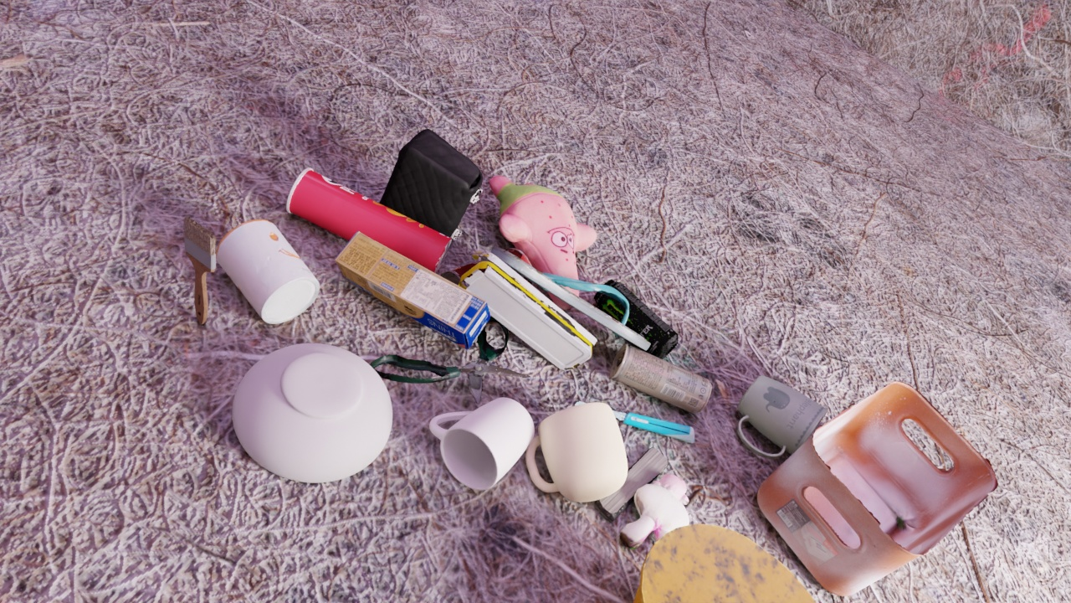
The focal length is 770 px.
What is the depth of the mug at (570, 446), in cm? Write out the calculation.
Opposite edges: (525, 457), (627, 457)
Actual size ≈ 12.2 cm
Size in pixels = 627 - 525 = 102 px
Depth = focal length × actual size / size in pixels = 770 × 12.2 / 102 = 92.1 cm
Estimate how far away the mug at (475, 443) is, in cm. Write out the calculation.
Opposite edges: (442, 460), (533, 421)
Actual size ≈ 11.6 cm
Size in pixels = √((533 - 442)² + (460 - 421)²) = 99 px
Depth = focal length × actual size / size in pixels = 770 × 11.6 / 99 = 90.2 cm
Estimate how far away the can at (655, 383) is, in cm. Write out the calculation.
Opposite edges: (615, 360), (709, 399)
Actual size ≈ 14.4 cm
Size in pixels = √((709 - 615)² + (399 - 360)²) = 102 px
Depth = focal length × actual size / size in pixels = 770 × 14.4 / 102 = 108.7 cm
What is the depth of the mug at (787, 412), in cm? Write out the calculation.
Opposite edges: (741, 399), (806, 441)
Actual size ≈ 11.0 cm
Size in pixels = √((806 - 741)² + (441 - 399)²) = 77 px
Depth = focal length × actual size / size in pixels = 770 × 11.0 / 77 = 110.0 cm
